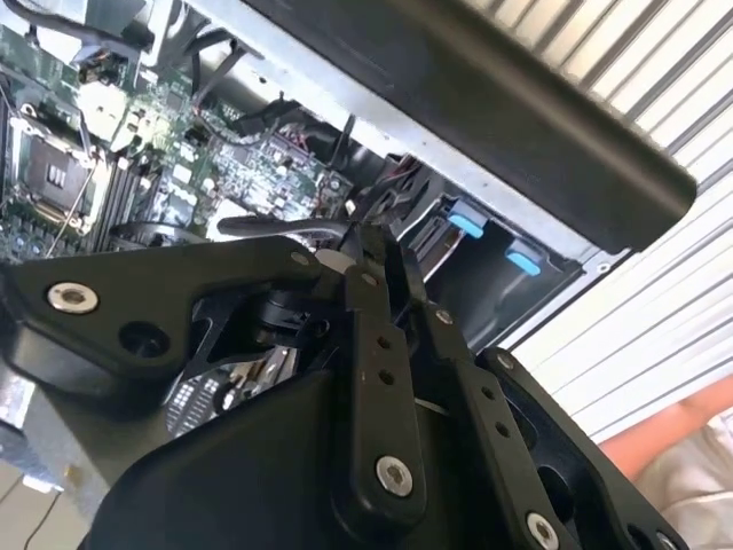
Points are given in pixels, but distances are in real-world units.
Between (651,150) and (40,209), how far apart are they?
0.458m

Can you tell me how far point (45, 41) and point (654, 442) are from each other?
2.404 feet

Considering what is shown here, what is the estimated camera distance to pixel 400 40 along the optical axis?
0.149 m

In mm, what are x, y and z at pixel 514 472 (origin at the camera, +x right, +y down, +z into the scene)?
(24, 32, 73)

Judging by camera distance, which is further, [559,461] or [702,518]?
[702,518]

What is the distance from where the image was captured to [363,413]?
0.071 metres

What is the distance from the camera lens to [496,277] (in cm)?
26.4

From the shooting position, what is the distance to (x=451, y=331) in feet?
0.387

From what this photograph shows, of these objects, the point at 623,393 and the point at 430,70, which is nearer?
the point at 430,70

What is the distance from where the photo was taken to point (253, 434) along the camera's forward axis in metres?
0.068

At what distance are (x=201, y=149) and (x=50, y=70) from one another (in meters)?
0.119

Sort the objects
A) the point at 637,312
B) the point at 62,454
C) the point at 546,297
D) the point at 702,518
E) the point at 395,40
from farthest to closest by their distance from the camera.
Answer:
the point at 702,518, the point at 637,312, the point at 546,297, the point at 395,40, the point at 62,454

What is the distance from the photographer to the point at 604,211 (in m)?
0.170

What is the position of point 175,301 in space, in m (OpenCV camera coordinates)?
(-0.032, 0.005, 0.077)

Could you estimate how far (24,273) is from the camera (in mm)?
66

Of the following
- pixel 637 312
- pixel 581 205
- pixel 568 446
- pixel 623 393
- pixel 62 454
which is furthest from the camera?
pixel 623 393

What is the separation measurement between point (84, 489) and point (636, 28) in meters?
0.345

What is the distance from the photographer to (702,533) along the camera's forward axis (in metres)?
0.537

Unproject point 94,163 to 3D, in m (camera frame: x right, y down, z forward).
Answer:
(-0.219, -0.090, 0.364)

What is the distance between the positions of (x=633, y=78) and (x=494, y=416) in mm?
296

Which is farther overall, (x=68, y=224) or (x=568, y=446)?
(x=68, y=224)

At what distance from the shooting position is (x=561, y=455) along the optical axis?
9.6 centimetres
